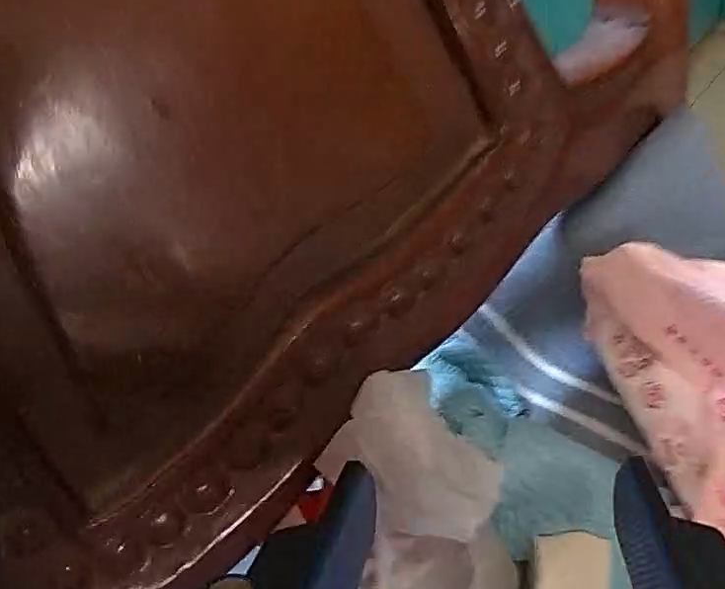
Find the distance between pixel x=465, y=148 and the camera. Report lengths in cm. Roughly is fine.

The camera is 16 centimeters from pixel x=465, y=148.

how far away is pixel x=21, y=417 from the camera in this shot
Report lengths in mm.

Maybe 104 millimeters.

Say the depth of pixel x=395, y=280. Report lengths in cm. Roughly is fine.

Its depth is about 16 centimeters.

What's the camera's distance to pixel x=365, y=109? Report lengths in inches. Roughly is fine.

The depth is 6 inches.

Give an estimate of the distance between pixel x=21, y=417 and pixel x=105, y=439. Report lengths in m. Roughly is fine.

The distance is about 0.02 meters.

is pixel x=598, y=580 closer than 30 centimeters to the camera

yes

